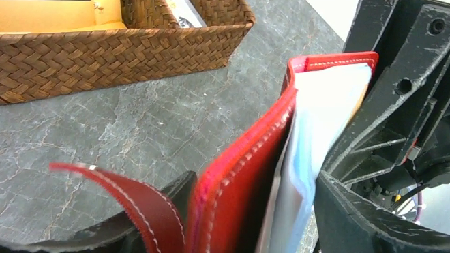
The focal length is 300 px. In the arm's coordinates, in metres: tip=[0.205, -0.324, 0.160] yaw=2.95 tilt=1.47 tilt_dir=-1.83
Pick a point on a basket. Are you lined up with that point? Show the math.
Basket: pixel (27, 67)
Going straight down, the gripper lands at: (167, 241)
Error right in the image ≈ -0.133 m
Error up in the image ≈ 0.095 m
Image right, in the arm's axes = (cos(yaw), sin(yaw)) = (cos(2.95), sin(2.95)) = (-0.982, 0.190)
Image up, in the arm's axes = (-sin(yaw), cos(yaw)) = (-0.190, -0.982)
Move = error right × image right + error up × image up = -0.133 × (-0.982, 0.190) + 0.095 × (-0.190, -0.982) = (0.113, -0.119) m
Target = tip + move = (0.205, -0.324) + (0.113, -0.119) = (0.318, -0.443) m
Length of the move = √(0.113² + (-0.119)²) = 0.164 m
Lined up (within 0.02 m)? 0.164 ≥ 0.02, so no
